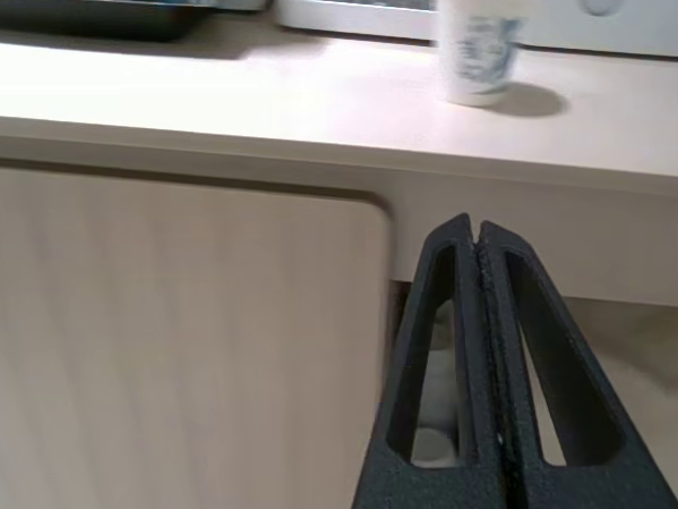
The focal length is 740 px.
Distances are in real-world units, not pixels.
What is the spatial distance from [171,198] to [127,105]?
70mm

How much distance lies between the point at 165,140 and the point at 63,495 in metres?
0.38

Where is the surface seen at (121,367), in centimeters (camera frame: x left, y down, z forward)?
(16.8, 8.8, 59.7)

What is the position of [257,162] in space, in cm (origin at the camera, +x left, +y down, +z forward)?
(5.2, -6.0, 49.7)

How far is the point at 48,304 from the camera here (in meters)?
0.57

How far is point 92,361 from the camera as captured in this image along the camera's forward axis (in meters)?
0.60

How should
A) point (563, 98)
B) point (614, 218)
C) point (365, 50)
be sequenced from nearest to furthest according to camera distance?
point (614, 218) → point (563, 98) → point (365, 50)

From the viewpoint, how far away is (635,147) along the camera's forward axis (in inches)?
19.24

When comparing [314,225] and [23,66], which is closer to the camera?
[314,225]

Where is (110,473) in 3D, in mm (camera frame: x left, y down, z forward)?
(199, 192, 669)

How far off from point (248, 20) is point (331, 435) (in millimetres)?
383

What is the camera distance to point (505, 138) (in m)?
0.49

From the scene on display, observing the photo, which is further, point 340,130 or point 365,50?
point 365,50

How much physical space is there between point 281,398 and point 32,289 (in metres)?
0.20

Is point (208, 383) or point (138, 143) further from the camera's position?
point (208, 383)

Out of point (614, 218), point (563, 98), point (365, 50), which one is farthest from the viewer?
point (365, 50)

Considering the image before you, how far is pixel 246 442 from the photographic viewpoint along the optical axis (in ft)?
2.05

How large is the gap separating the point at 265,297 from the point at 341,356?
7.4cm

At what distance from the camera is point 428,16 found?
0.65 metres

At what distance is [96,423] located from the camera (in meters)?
0.64

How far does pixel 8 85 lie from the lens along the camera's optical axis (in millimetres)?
542

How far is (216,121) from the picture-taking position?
49.8 centimetres

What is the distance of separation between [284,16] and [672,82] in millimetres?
340
